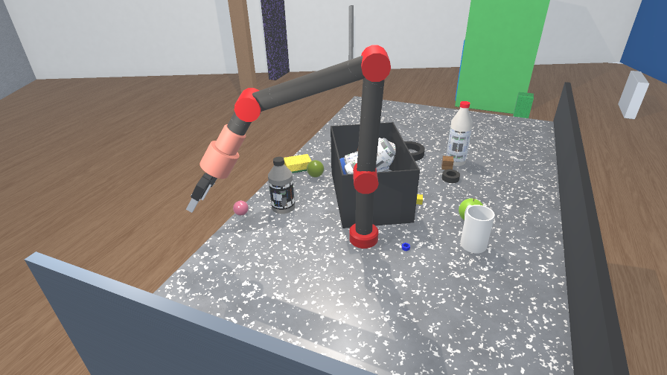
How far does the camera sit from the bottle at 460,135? The bottle at 460,135 sits about 1.332 meters away.
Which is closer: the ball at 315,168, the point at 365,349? The closer one is the point at 365,349.
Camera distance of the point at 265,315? The point at 265,315 sits about 0.879 meters away.
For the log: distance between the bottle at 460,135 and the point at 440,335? It comes to 0.718 meters.
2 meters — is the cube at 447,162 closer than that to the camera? Yep
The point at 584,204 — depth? I'd say 0.926 meters.
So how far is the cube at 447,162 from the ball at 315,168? My estimate is 0.440 meters.
